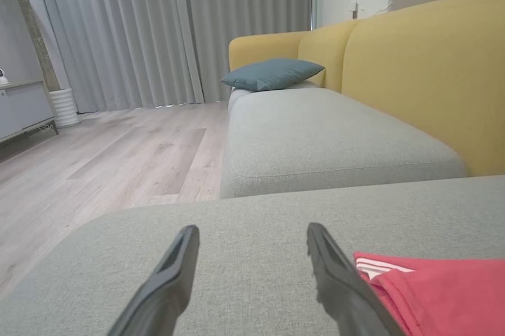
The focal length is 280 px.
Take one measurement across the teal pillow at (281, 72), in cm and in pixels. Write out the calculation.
Real span ~ 64.8 cm
Edge pixels: (221, 80), (323, 68)
Apparent span = sqrt((323 - 221)**2 + (80 - 68)**2) = 103 px
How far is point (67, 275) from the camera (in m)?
0.314
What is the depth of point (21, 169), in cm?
178.7
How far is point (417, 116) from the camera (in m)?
0.833
